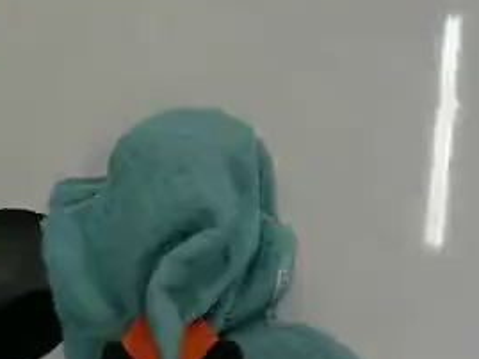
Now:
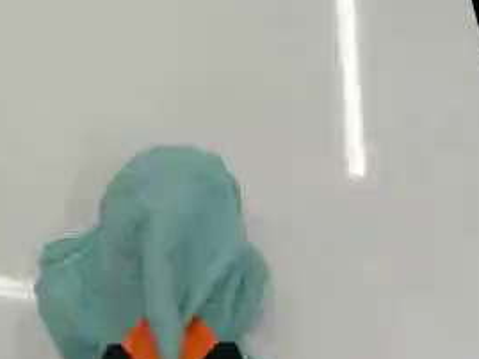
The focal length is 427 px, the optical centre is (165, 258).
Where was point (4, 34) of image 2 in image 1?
[256, 47]
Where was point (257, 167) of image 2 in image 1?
out of view
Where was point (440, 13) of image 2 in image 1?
out of view
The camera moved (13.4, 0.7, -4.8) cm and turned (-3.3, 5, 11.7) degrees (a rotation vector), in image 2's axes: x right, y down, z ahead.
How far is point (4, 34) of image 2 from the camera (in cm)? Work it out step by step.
In image 1: (256, 47)
Lens distortion: small
Corrected for the turn = (256, 47) rotated by (3.3, -5, -11.7) degrees = (172, 7)
Shift in x = 172 - 4 = 168 px
Pixels from centre = 172 - 165 = 7 px
Depth = (focal length * move right - pixels from centre * move ahead) / shift = (427 * 13.4 - 7 * (-4.8)) / 168 = (5721.8 - (-33.6)) / 168 = 5755.4 / 168 = 34.3 cm
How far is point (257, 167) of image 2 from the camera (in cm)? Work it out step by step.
In image 1: out of view, so can't triangulate
Depth by eye: about 31.3 cm
